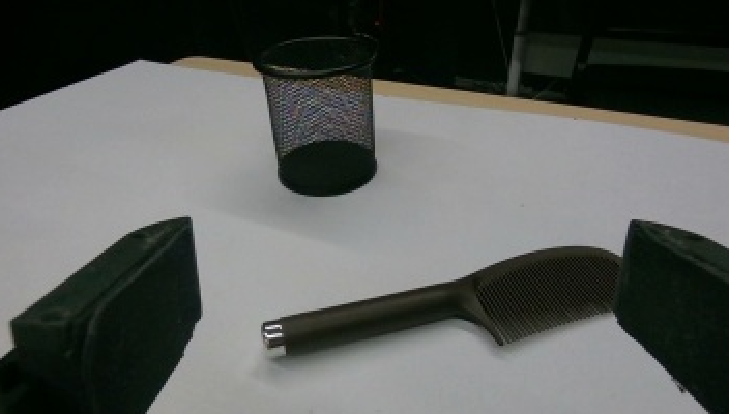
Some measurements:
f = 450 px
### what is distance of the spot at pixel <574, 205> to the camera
32 cm

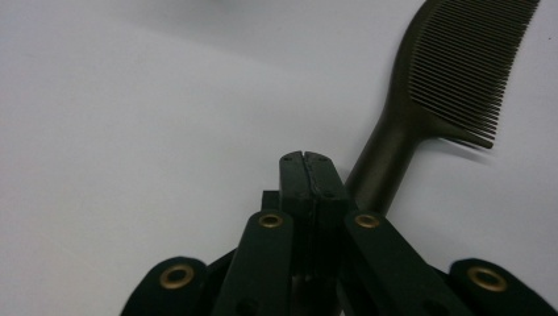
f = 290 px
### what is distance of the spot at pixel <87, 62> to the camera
17 cm

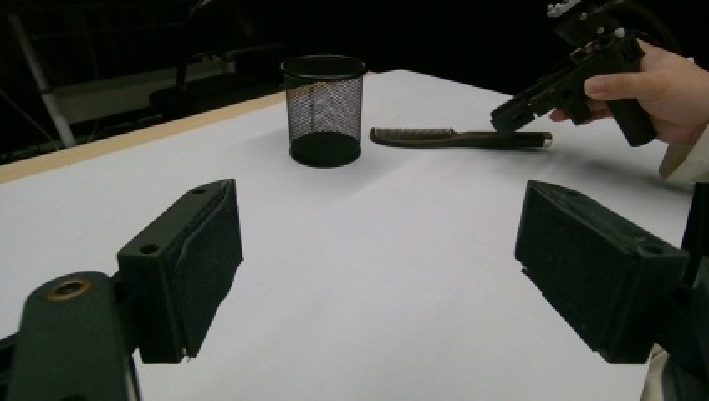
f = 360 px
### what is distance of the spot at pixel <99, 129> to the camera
166 cm

